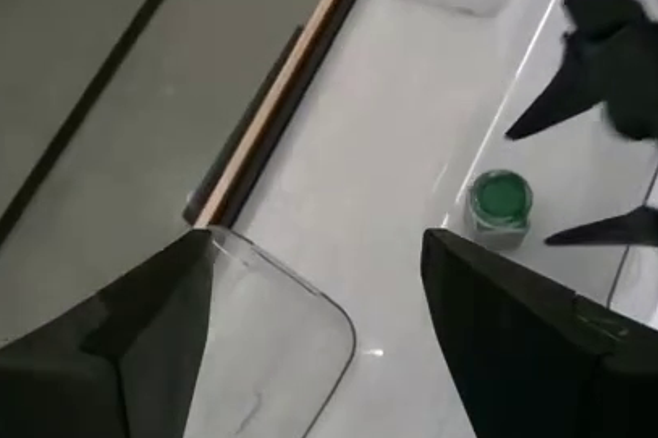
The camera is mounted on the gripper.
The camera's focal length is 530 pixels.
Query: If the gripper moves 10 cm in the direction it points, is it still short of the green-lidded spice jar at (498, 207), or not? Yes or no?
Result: yes
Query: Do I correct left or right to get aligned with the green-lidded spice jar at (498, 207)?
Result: right
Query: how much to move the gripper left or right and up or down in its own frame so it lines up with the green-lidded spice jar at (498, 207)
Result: right: 16.1 cm, then down: 11.5 cm
